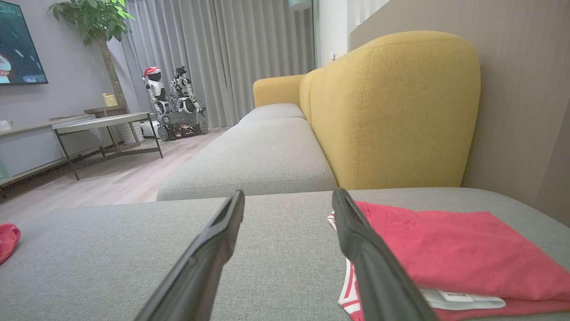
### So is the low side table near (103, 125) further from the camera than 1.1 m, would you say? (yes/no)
yes

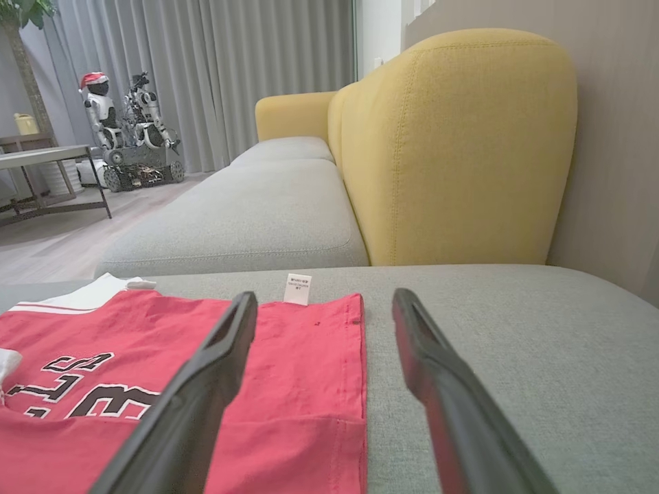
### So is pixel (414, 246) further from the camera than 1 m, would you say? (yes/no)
no

